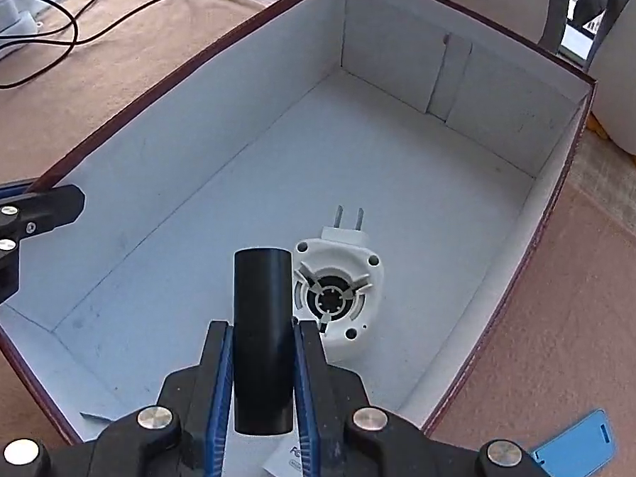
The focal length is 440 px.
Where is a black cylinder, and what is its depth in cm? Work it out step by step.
Pixel: (261, 338)
Edge pixels: (233, 341), (294, 341)
Apparent span = 294 - 233 = 61 px
Real span ≈ 1.6 cm
Distance from the camera = focal length * real span / apparent span = 440 * 1.6 / 61 = 11.5 cm
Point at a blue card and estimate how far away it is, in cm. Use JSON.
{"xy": [574, 448], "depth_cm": 18.5}
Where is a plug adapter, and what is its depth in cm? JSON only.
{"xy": [339, 296], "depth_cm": 21.0}
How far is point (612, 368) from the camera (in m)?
0.208
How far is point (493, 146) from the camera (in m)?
0.294
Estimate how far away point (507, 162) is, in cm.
29.3
